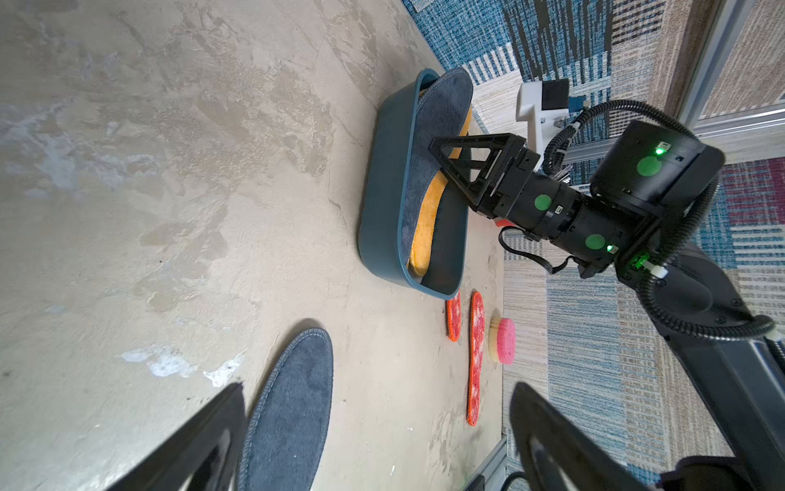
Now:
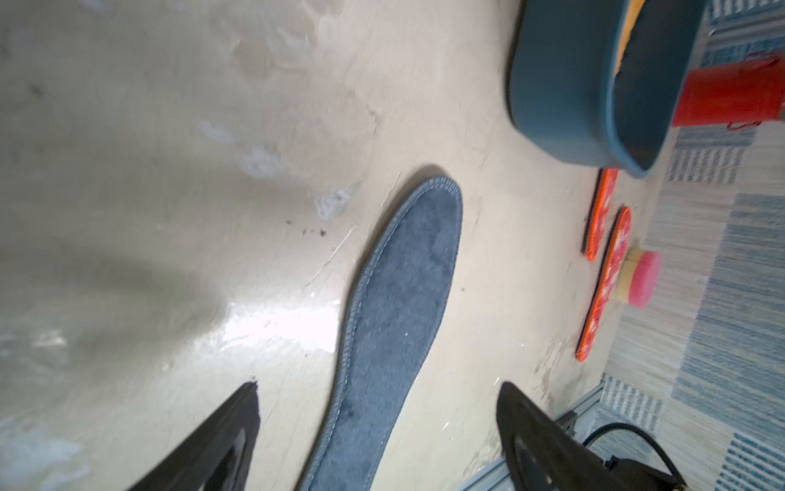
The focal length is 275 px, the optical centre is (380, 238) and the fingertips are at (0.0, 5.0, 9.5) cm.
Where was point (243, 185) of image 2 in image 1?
[152, 384]
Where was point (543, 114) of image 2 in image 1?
[378, 270]
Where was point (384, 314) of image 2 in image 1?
[272, 445]
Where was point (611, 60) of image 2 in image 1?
[399, 249]
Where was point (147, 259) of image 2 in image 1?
[69, 465]
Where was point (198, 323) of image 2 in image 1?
out of view
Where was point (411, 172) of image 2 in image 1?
[288, 330]
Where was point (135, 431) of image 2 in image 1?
out of view
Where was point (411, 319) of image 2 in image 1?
[298, 442]
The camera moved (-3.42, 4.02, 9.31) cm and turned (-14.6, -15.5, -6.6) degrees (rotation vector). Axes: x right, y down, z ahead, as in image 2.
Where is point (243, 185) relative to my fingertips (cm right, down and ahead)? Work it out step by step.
In image 1: (152, 384)
Lens distortion: small, but non-square pixels can throw off triangulation
Depth ≈ 11.0 cm
Right of the camera = (x - centre x) × depth / focal length = (243 - 380) × 11.0 / 275 = -5.5 cm
Down from the camera = (y - centre y) × depth / focal length = (185 - 238) × 11.0 / 275 = -2.1 cm
Offset = (right, down, depth) - fingertips = (-5.5, -2.1, 11.0) - (0.0, 5.0, 9.5) = (-5.5, -7.1, 1.5) cm
Between the fingers? no
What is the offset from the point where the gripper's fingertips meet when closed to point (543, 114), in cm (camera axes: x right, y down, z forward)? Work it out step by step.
In image 1: (378, 270)
Lens distortion: small, but non-square pixels can throw off triangulation
Depth ≈ 17.9 cm
Right of the camera ≈ 10.7 cm
Down from the camera ≈ -7.6 cm
Offset = (right, down, depth) - fingertips = (10.7, -7.6, 17.9) - (0.0, 5.0, 9.5) = (10.7, -12.6, 8.4) cm
Between the fingers? no
